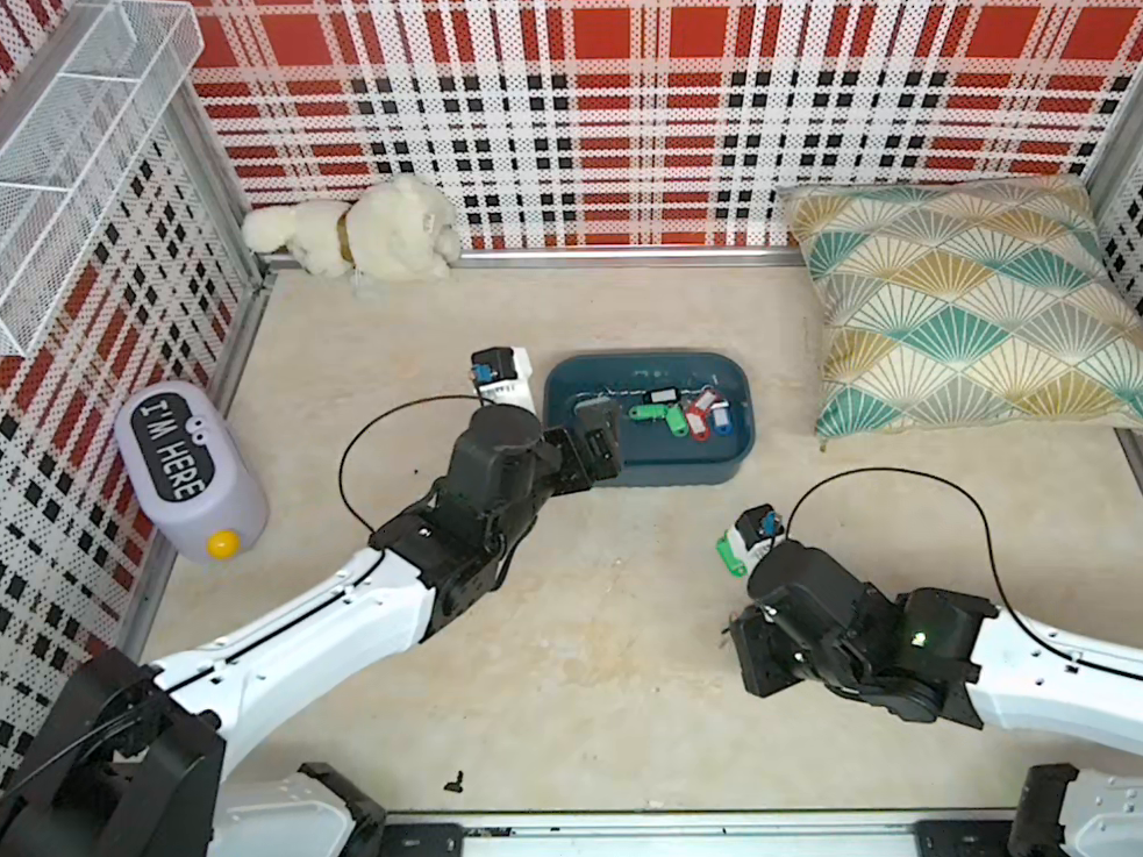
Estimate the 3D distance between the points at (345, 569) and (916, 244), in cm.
75.0
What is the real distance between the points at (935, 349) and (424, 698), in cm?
65.5
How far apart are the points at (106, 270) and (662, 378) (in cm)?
64.5
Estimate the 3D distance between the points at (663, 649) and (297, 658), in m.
0.47
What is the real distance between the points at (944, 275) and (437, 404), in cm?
60.7
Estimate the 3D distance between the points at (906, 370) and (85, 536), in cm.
89.8
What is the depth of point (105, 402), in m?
0.93
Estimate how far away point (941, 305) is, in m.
0.97
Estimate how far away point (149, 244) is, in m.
1.02
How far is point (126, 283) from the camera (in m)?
0.98
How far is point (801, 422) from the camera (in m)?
1.06
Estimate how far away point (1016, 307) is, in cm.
95.9
